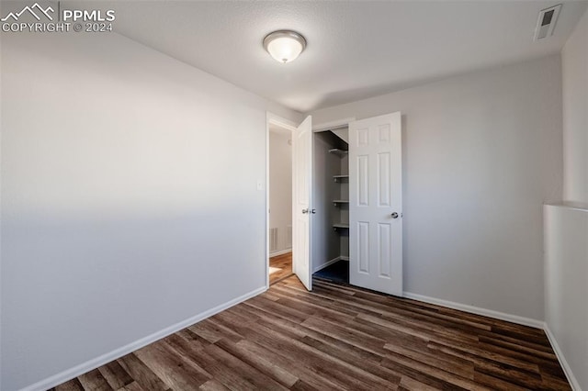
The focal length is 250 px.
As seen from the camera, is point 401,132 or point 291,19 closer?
point 291,19

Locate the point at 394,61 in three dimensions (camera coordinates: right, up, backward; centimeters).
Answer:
(90, 121, -221)

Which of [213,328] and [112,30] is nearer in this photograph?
[112,30]

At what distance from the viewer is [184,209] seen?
7.39 feet

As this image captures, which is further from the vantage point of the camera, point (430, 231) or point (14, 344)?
point (430, 231)

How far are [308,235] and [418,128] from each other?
1.78 meters

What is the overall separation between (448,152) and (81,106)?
10.6 feet

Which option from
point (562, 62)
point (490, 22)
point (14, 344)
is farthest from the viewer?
point (562, 62)

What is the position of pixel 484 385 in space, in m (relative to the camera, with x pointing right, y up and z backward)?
(1.18, -1.17, -1.53)

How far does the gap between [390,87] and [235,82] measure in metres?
1.73

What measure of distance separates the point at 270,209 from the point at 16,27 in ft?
12.3

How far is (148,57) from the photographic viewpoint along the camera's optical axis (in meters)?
2.02

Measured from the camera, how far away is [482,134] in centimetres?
242

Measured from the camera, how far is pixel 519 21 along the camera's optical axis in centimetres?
170

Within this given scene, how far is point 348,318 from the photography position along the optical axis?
2383 millimetres

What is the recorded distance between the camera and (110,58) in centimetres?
180

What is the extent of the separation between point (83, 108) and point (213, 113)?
107 cm

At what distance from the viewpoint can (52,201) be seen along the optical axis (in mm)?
1551

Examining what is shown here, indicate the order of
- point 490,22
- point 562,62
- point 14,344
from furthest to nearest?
point 562,62, point 490,22, point 14,344

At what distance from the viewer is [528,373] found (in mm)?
1629

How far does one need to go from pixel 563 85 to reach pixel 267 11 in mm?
2472

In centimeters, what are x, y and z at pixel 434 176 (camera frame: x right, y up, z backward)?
(153, 21, -270)

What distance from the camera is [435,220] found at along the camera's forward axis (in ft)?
8.84
